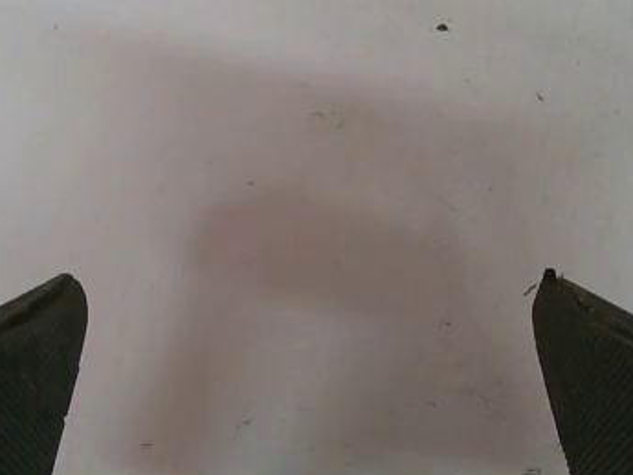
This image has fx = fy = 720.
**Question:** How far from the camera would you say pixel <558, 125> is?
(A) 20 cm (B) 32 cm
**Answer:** A

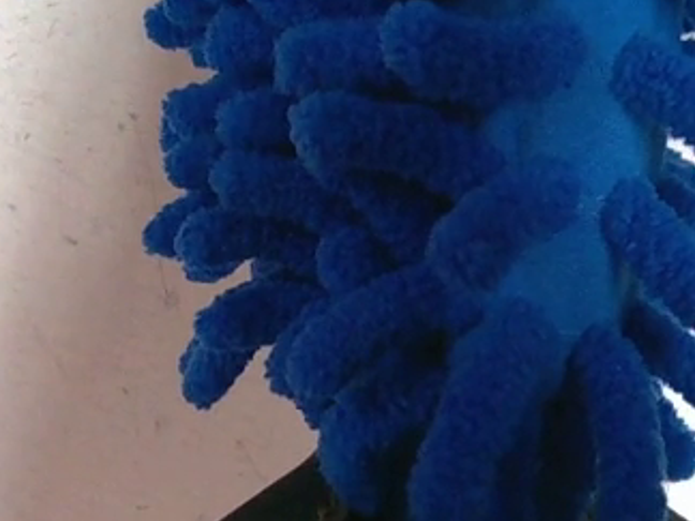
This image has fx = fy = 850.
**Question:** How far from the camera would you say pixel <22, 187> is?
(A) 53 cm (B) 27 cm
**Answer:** B

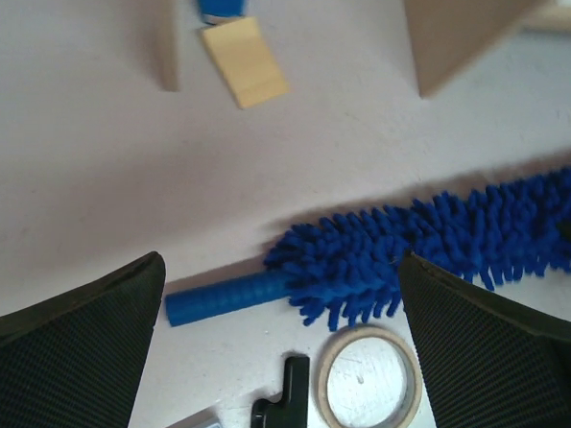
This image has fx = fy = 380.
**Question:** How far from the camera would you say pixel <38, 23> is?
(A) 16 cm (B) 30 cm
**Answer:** B

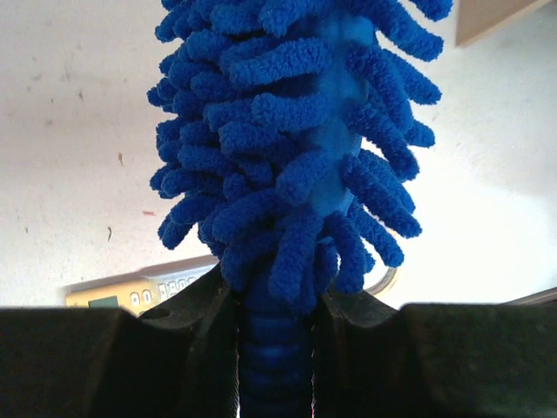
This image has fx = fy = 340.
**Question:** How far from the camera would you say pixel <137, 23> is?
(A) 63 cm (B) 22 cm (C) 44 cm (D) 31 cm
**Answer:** D

